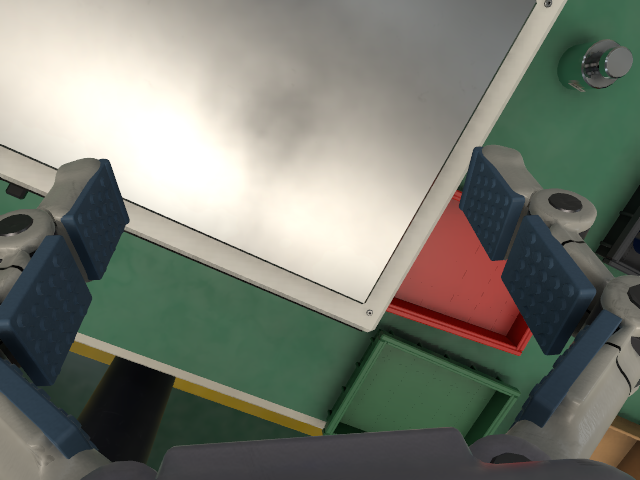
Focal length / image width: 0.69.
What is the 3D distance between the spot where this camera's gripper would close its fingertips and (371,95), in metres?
0.207

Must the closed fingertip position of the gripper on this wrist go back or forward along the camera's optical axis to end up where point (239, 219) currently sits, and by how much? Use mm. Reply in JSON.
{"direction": "forward", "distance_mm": 198}

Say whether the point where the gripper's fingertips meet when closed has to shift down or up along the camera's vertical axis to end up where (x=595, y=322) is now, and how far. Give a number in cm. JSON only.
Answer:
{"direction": "down", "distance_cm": 3.3}

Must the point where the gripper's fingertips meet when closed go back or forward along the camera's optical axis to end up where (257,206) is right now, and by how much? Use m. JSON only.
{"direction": "forward", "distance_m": 0.197}

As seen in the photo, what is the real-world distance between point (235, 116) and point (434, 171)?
6.07 inches

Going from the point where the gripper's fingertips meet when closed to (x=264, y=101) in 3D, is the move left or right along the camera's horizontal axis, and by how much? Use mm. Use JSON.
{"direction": "left", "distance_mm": 32}

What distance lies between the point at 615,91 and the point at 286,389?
49.9cm

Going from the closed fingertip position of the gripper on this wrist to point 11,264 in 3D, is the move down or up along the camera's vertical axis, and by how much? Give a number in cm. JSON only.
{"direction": "down", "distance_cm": 2.3}

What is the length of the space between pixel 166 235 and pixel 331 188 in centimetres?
13.7

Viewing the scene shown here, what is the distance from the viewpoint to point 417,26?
31.1 centimetres

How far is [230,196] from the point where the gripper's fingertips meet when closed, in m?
0.202

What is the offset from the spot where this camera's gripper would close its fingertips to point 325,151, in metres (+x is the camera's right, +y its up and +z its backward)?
(0.011, 0.047, -0.191)

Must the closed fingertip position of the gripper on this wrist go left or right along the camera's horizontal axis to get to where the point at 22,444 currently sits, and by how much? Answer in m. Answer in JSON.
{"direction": "left", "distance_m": 0.038}

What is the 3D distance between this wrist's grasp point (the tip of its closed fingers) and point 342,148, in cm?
19.9

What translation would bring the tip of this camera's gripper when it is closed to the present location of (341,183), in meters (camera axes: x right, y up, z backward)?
(0.024, 0.025, -0.199)

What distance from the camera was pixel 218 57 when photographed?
303 millimetres

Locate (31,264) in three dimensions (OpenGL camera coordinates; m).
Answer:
(-0.061, -0.005, -0.094)

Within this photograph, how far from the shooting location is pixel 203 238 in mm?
359

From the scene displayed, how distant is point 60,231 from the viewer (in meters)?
0.109

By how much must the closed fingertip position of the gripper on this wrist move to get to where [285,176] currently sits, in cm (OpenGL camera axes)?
(-1.8, 2.9, -19.3)
